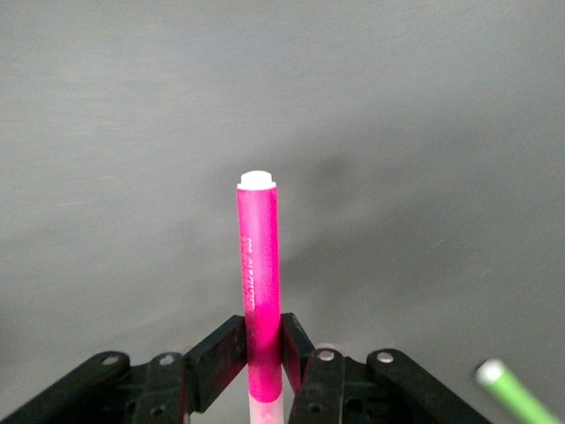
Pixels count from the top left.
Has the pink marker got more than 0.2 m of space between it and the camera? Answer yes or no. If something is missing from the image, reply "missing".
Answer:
No.
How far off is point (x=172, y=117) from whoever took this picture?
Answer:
0.207 m.
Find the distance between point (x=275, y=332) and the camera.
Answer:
0.143 m.
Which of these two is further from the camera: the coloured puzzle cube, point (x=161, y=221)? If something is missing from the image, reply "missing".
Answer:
missing
